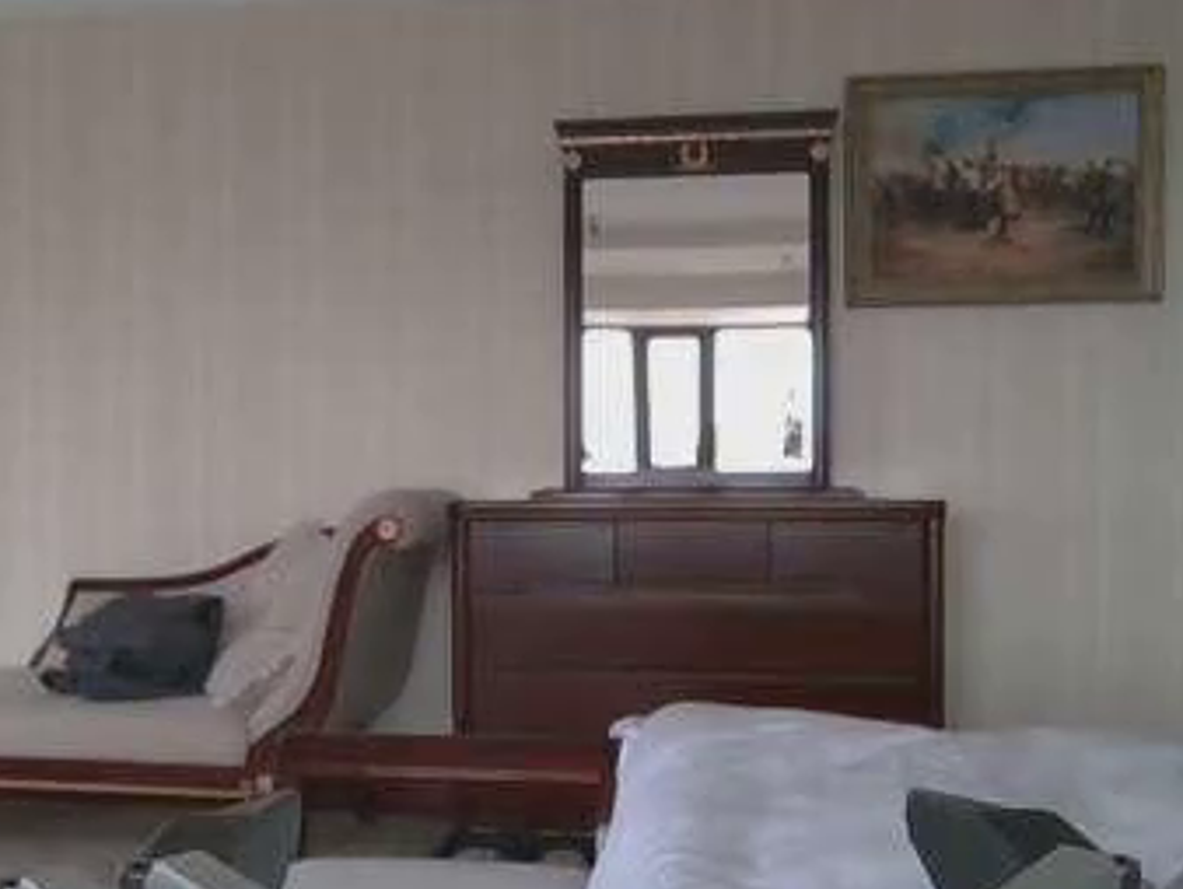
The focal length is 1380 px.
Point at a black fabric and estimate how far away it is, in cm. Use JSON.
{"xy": [141, 645], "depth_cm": 333.3}
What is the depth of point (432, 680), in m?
3.690
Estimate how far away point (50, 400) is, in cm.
393.1
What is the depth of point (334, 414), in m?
3.824
